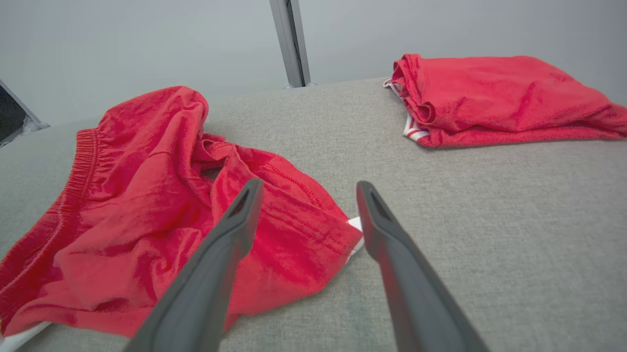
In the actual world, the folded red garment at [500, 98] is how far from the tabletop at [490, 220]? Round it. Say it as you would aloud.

Fourteen centimetres.

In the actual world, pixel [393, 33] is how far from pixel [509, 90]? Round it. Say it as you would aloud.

Forty-two centimetres.

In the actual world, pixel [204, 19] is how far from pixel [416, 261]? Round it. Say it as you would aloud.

Seventy-two centimetres.

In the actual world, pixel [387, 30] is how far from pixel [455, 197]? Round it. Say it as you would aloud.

Fifty-three centimetres.

